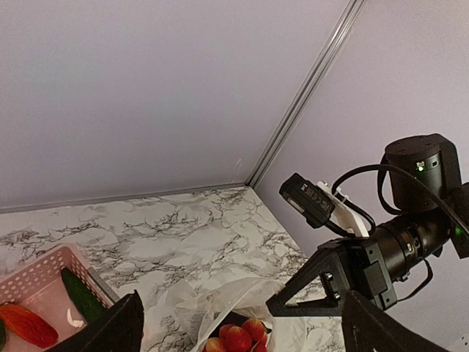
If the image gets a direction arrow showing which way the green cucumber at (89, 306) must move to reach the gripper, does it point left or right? right
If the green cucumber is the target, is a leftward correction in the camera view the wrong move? no
